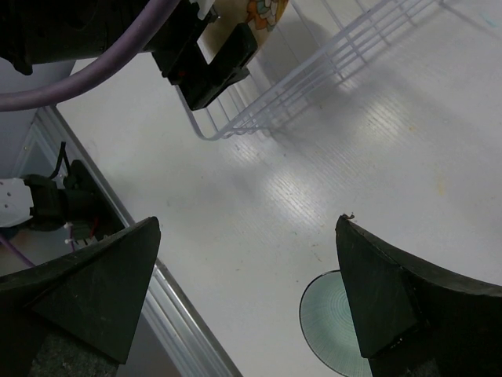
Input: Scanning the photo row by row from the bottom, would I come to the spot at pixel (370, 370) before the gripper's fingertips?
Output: Yes.
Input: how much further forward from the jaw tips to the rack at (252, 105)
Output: Close to 6.8 in.
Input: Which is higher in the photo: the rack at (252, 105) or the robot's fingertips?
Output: The rack at (252, 105) is higher in the photo.
